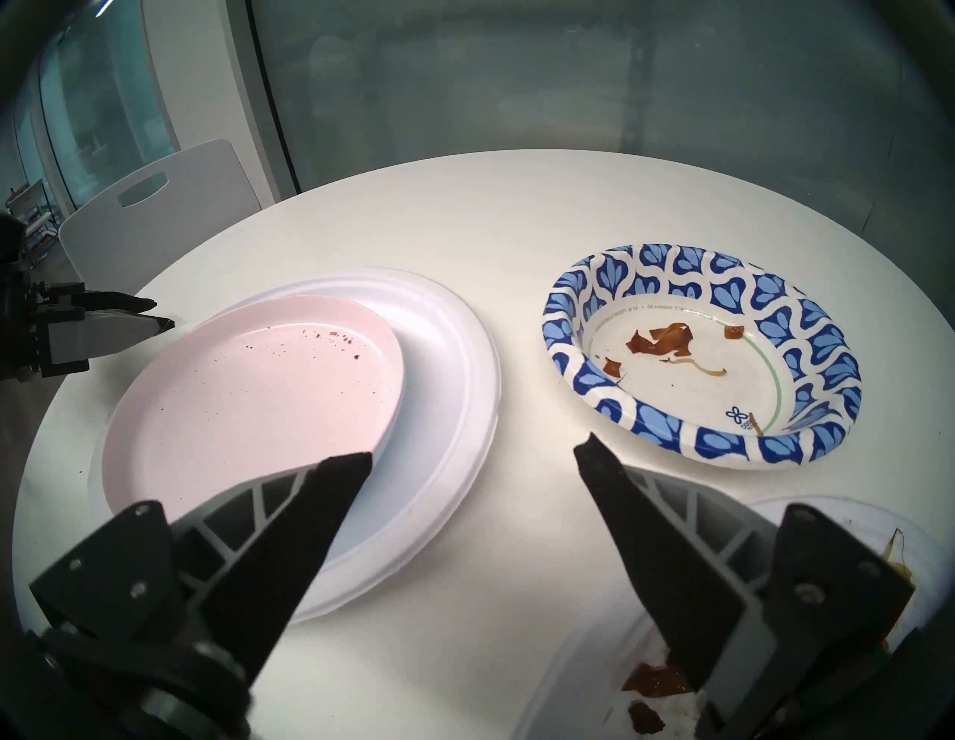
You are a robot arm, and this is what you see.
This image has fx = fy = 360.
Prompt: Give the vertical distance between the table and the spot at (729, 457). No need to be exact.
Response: 4 centimetres

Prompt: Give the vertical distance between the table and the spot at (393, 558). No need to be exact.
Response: 2 centimetres

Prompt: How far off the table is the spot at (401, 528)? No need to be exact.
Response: 2 centimetres

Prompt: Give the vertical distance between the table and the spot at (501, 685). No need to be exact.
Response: 0 centimetres

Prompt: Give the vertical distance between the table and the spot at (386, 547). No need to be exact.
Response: 2 centimetres

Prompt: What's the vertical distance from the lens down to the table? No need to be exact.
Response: 17 centimetres

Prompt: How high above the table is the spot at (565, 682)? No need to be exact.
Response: 2 centimetres

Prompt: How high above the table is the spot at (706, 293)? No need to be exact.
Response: 2 centimetres

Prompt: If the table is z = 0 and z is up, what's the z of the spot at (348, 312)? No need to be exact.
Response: 2 centimetres

